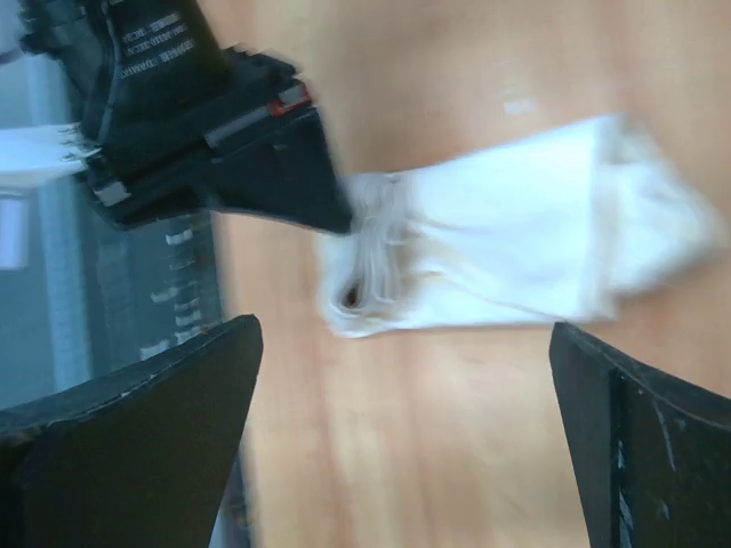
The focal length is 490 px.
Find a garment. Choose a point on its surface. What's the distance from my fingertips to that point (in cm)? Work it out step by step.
Where the fingertips would meet: at (403, 330), depth ≈ 14.9 cm
Garment: at (515, 228), depth ≈ 26.9 cm
Ahead = object depth - fingertip depth = 26.9 - 14.9 = 12.0 cm
Right of the fingertips ≈ 5.7 cm
Down from the fingertips ≈ -4.1 cm
Straight-line distance = √(ahead² + right² + down²) = √(12.0² + 5.7² + (-4.1)²) = 13.9 cm
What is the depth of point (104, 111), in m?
0.19
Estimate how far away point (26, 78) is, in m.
0.39
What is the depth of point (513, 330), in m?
0.27
